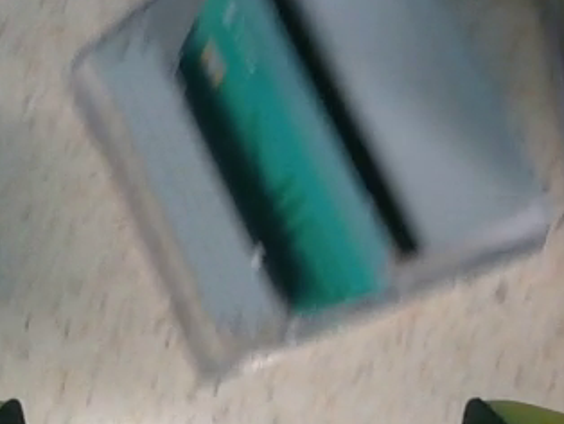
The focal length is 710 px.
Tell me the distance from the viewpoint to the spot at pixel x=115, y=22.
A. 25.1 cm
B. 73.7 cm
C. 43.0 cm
A. 25.1 cm
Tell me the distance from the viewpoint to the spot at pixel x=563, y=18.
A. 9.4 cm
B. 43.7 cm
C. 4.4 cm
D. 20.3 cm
D. 20.3 cm
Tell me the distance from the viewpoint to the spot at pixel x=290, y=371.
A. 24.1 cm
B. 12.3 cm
A. 24.1 cm
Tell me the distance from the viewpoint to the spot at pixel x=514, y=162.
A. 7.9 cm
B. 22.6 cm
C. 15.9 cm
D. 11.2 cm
C. 15.9 cm
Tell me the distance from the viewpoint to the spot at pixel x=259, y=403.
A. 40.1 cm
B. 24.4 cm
B. 24.4 cm
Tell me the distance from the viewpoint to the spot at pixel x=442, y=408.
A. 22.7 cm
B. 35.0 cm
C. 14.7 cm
A. 22.7 cm
